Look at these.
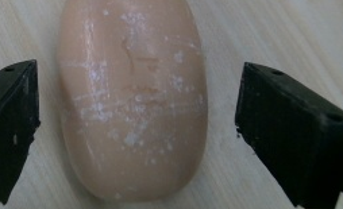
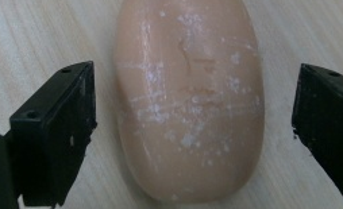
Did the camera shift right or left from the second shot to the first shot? Right
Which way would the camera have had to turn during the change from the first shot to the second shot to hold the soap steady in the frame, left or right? Right
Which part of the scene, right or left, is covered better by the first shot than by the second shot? Right
